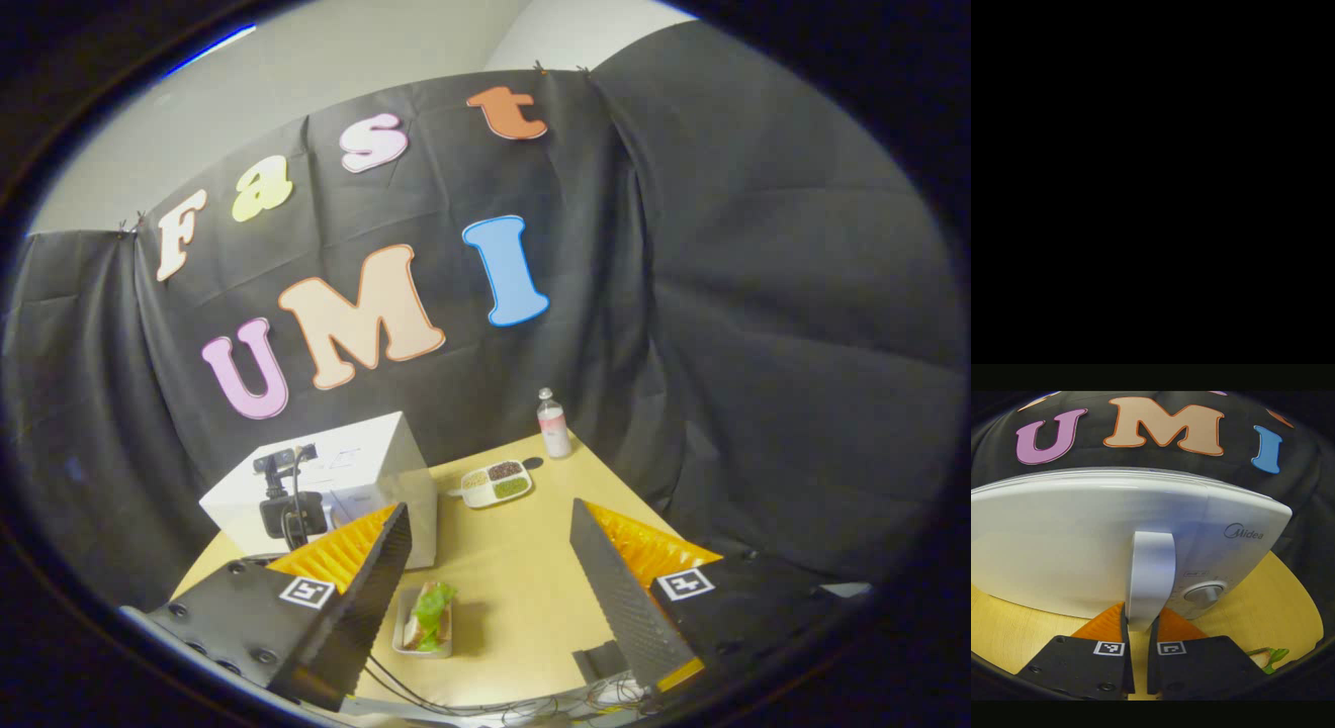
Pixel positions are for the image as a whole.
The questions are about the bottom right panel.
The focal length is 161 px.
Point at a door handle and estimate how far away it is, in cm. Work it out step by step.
Position in the image: (1150, 576)
Edges: (1129, 579), (1173, 584)
Apparent span = √((1173 − 1129)² + (584 − 579)²) = 44 px
True span ≈ 2.4 cm
Distance = focal length × true span ÷ apparent span = 161 × 2.4 ÷ 44 = 8.8 cm
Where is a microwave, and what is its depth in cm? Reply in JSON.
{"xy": [1058, 536], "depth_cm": 10.2}
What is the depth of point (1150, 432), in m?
0.345
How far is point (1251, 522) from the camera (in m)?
0.094
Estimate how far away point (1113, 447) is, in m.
0.380
